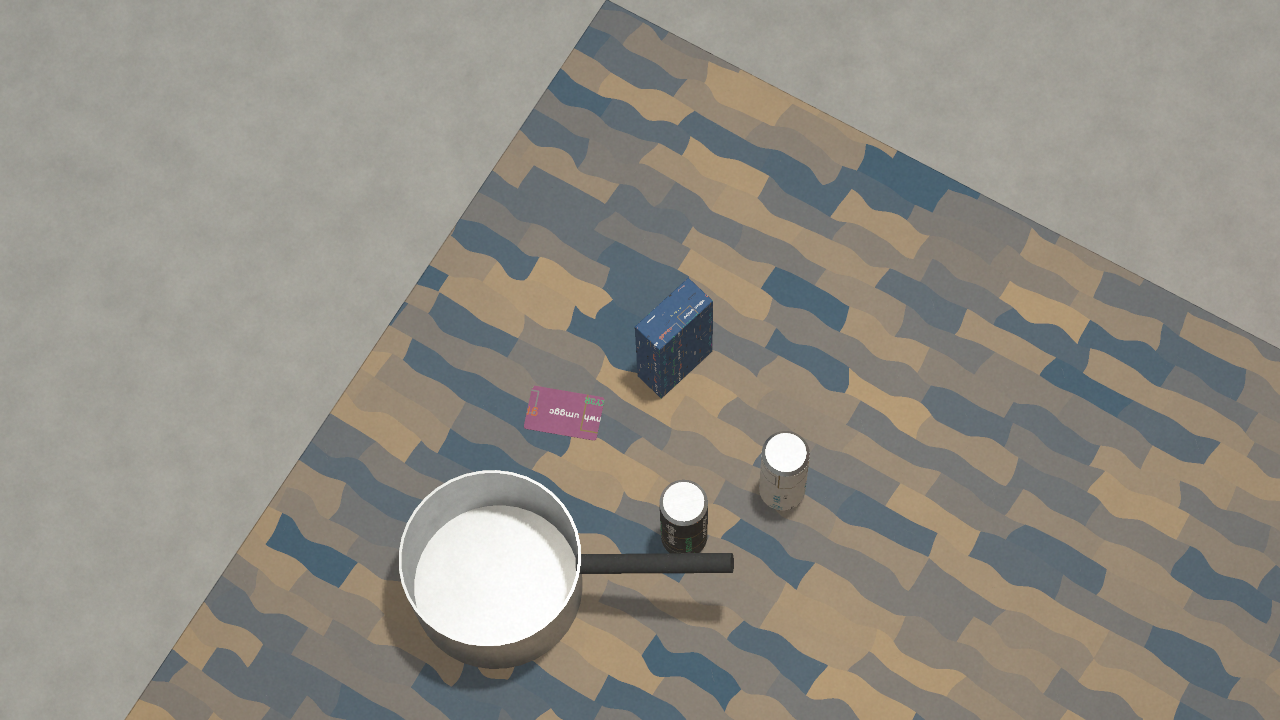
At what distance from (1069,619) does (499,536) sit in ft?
2.13

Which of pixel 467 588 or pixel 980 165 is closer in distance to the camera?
pixel 467 588

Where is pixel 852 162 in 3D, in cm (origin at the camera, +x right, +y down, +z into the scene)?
(25.5, -23.7, 316.0)

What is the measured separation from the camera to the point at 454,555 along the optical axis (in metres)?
2.99

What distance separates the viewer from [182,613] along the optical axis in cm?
376.4

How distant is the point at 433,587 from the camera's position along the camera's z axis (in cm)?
298.1

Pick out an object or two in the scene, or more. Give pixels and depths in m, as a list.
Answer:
- can (684, 517): 2.868 m
- box (674, 338): 2.920 m

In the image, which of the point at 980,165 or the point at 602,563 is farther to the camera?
the point at 980,165

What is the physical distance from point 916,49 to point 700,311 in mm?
1261

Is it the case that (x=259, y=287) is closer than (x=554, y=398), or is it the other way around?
(x=554, y=398)

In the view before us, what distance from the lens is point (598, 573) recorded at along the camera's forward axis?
287.5 centimetres

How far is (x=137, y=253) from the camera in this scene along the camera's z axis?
12.999 feet

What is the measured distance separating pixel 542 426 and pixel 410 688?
1.118ft

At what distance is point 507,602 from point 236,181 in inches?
49.31

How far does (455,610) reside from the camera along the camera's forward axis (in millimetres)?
2971

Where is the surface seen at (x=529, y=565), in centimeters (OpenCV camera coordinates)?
(-12.5, 23.3, 298.8)

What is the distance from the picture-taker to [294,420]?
3.86 m

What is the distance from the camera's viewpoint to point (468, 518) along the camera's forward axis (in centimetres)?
300.9
